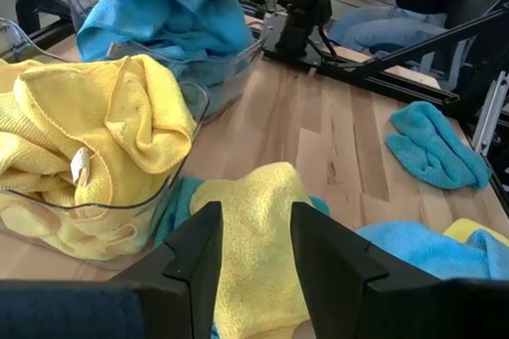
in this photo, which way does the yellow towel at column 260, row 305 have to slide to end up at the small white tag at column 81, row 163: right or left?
Left
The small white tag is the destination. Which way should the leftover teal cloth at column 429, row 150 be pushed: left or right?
Left
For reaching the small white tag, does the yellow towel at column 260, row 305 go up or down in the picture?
Up
